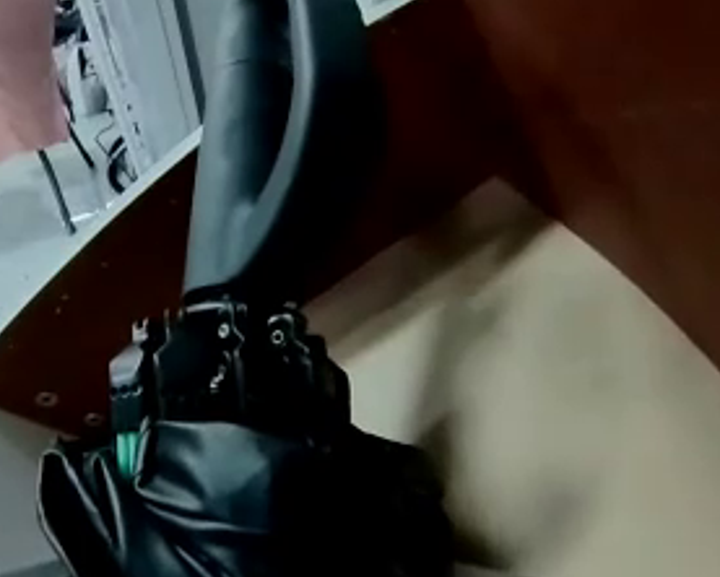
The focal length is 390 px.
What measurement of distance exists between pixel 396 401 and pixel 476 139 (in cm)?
12.4

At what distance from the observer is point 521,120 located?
0.542 ft

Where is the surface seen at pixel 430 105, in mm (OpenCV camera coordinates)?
(31, -76, 166)

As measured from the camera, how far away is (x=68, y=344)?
0.445 ft

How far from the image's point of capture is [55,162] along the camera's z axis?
1.450 m

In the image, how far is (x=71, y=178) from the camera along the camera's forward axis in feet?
4.417

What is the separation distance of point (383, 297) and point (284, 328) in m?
0.095

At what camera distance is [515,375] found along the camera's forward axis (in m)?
0.153

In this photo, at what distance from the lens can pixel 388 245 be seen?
0.203 metres

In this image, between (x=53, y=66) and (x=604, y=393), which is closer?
(x=604, y=393)

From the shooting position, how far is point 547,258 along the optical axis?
0.576 feet

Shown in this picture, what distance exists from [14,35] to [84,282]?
124.0cm

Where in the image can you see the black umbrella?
[235, 521]

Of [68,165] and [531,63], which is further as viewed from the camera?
[68,165]

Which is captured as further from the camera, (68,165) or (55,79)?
(68,165)

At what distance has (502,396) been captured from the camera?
0.495ft

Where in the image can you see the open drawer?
(638, 406)

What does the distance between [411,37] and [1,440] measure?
24.0 cm

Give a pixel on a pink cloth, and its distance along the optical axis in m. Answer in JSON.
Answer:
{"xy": [1, 68], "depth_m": 0.745}

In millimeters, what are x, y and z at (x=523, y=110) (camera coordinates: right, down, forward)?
(68, -72, 160)
